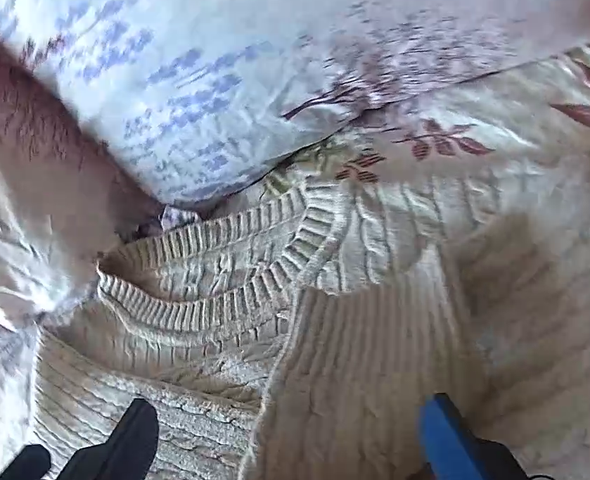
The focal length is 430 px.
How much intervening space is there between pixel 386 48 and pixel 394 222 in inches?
3.47

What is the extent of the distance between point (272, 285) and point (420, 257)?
0.293 feet

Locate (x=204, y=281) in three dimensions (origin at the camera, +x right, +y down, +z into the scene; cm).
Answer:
(-6.1, 2.8, 28.7)

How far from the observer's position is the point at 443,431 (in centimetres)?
9.3

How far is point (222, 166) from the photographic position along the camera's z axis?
0.904 ft

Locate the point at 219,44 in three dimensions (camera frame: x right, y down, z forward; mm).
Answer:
(-36, -96, 194)

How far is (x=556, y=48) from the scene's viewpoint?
0.198 meters

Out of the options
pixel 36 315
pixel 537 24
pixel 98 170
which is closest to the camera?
pixel 537 24

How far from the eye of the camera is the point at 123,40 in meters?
0.195

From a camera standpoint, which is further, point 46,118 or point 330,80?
point 46,118

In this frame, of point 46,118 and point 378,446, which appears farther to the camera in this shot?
point 46,118

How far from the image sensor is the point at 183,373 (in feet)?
0.818

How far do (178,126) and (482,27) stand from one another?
0.579ft

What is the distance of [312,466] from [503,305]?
0.309 feet

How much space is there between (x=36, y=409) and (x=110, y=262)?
14.9 centimetres

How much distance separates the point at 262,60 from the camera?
7.97 inches

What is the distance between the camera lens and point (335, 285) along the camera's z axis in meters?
0.217

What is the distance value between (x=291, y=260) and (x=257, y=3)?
0.140 m

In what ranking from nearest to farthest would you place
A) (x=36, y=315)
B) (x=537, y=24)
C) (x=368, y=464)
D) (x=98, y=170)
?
1. (x=368, y=464)
2. (x=537, y=24)
3. (x=98, y=170)
4. (x=36, y=315)

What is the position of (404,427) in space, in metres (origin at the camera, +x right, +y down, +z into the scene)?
(0.038, 0.063, 0.134)

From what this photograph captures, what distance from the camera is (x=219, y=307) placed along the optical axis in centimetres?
26.3

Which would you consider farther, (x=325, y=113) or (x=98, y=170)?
(x=98, y=170)

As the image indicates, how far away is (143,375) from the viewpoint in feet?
0.908
